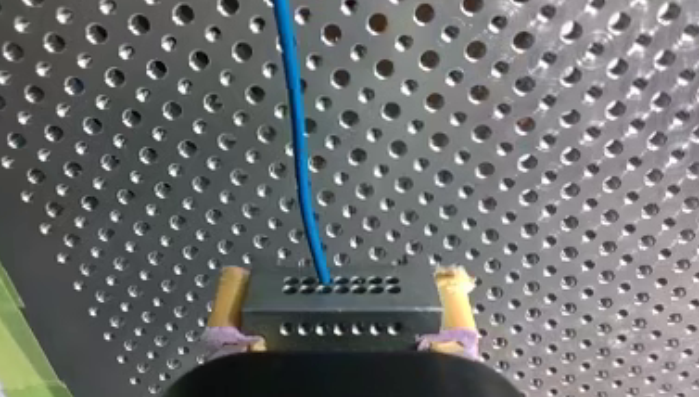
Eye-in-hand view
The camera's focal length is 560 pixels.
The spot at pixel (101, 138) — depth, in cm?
26.6 centimeters
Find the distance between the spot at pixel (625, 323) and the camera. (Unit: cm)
32.8 centimeters
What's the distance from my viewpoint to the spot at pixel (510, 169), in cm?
27.5 centimeters
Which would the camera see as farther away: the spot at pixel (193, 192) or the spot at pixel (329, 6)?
the spot at pixel (193, 192)
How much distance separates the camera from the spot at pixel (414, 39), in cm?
24.3 centimeters
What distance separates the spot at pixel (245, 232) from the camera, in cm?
29.4 centimeters
